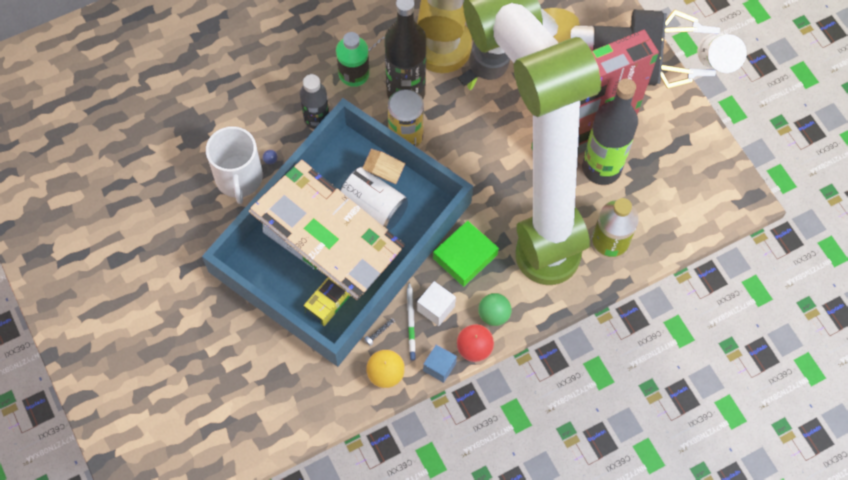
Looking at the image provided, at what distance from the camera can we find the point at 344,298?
2.257 metres

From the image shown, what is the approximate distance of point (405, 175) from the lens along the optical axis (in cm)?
237.5

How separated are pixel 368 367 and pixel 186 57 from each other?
0.745m

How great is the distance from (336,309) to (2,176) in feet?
2.255

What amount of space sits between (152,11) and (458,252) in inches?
31.63

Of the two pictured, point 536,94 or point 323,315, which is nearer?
point 536,94

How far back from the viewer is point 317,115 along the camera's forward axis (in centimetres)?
236.6

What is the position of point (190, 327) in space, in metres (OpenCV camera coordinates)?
(-0.416, 0.156, 2.255)

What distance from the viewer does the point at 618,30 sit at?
7.677 ft

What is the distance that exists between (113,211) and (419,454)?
1.033 metres

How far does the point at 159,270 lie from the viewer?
90.48 inches

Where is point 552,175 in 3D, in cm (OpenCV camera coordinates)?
(20.6, -10.3, 202.6)

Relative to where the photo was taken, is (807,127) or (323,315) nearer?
(323,315)

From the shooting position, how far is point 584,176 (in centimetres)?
238.0

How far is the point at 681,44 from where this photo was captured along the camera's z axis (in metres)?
3.457

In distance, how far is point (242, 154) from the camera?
2.382m

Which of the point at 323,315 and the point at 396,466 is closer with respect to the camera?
the point at 323,315
